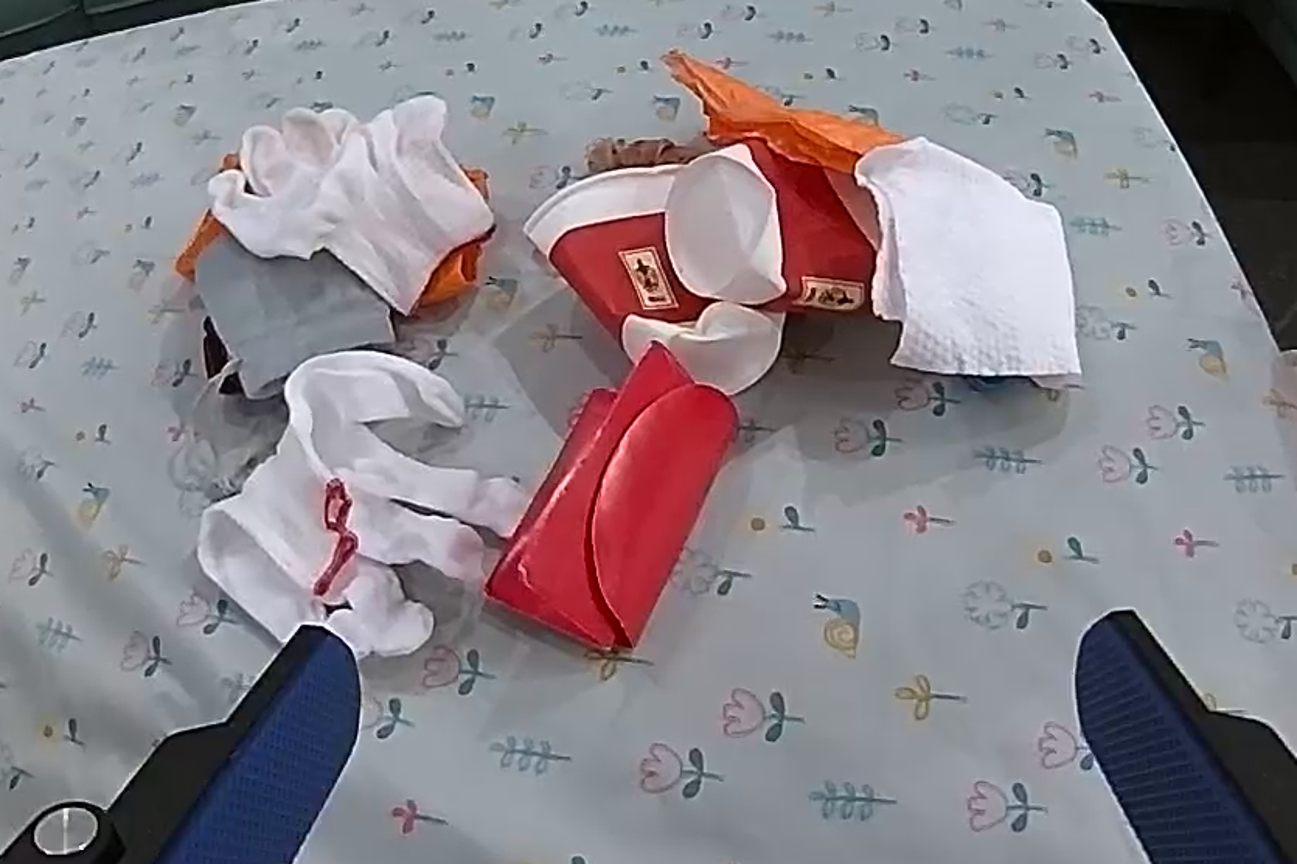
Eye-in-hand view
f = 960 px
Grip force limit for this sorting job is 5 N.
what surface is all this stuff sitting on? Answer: A pale floral-patterned tablecloth
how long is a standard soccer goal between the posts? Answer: A standard full-size soccer goal is 7.32 m wide between the posts.
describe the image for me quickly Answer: An open gripper with blue pads faces loose piles of white gloves, red and orange packaging, and a white textured sheet on a patterned cloth.
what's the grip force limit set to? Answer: 5 N
What is the length of the red pouch near (605, 516) at its widest or tallest, whichever is longer in inches? Format: JSON Answer: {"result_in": 3.6}
Along the viewing direction, how far away is the red pouch near (605, 516) in inches? Format: JSON Answer: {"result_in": 11.2}
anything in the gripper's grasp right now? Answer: Nothing, the jaws are open and empty
